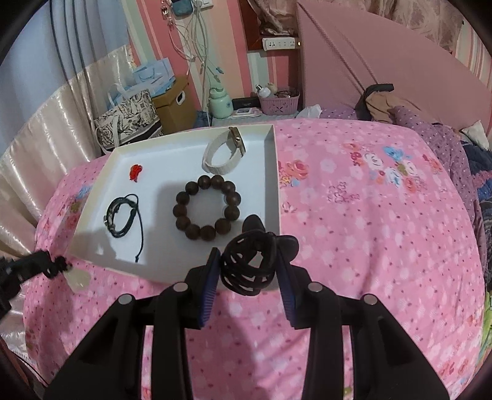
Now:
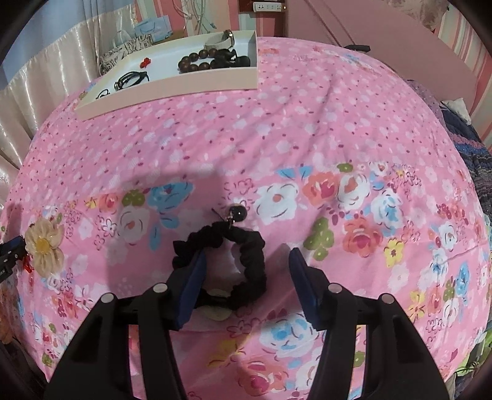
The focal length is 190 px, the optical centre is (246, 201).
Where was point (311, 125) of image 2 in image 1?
hidden
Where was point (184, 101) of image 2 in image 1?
hidden
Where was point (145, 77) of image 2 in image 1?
[136, 213]
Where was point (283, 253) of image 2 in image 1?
out of view
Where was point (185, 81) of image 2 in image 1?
hidden
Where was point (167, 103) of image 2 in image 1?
hidden
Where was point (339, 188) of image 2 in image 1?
out of view
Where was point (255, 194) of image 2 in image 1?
out of view
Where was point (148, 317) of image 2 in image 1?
on the gripper
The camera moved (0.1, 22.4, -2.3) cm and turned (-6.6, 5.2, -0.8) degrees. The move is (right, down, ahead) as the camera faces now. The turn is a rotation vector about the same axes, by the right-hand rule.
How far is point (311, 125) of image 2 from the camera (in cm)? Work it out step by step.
Match in image 1: hidden, so can't triangulate
Depth by eye ≈ 18.4 cm
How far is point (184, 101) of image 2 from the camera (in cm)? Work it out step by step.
Match in image 1: hidden, so can't triangulate
Depth by eye ≈ 21.8 cm
